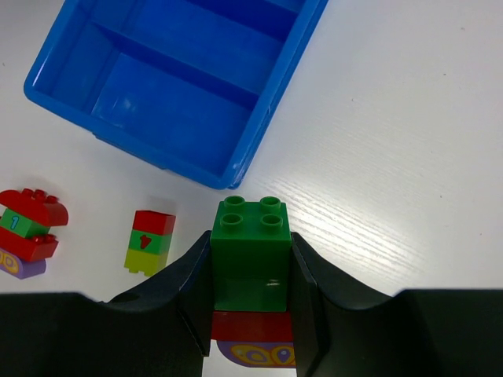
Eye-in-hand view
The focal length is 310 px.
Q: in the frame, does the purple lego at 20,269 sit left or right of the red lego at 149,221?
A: Left
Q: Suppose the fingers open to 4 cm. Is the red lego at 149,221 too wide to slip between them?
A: No
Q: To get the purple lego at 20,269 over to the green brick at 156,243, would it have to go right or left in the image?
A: Right
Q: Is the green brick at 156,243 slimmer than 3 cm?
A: Yes
